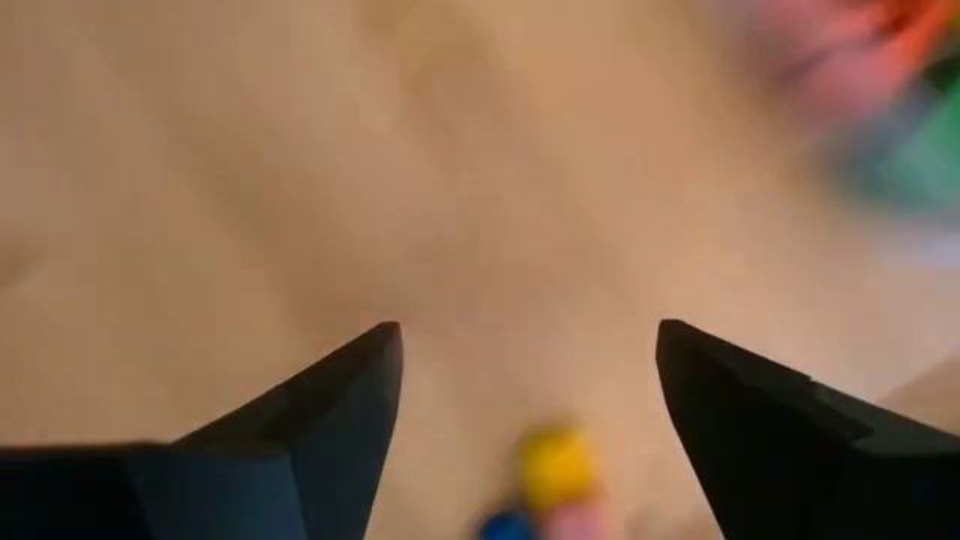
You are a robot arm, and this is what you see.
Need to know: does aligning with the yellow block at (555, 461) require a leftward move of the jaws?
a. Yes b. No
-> b
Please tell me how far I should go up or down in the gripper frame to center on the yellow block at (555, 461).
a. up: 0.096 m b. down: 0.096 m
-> b
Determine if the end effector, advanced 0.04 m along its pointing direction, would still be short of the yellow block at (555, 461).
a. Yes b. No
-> a
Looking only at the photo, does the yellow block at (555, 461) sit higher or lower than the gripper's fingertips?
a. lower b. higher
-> a
